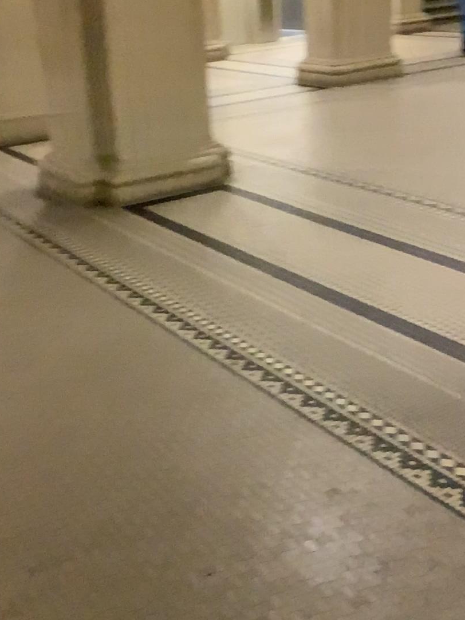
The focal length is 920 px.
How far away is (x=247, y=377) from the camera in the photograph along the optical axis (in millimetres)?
3432

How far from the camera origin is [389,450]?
114 inches

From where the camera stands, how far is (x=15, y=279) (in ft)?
15.0

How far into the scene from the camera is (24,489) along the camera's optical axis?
9.20 ft

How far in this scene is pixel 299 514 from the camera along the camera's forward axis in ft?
8.57

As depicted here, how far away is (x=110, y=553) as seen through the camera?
98.1 inches

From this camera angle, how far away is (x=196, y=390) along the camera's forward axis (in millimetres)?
3361

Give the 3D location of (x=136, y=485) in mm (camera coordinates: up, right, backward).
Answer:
(-521, -289, -2796)

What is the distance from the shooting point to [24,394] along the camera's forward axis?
340cm

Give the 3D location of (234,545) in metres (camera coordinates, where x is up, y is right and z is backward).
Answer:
(-0.62, 0.01, -2.50)

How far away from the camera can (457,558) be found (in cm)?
240

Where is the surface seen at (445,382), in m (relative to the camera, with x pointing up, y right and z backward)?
(-0.25, 0.75, -3.30)
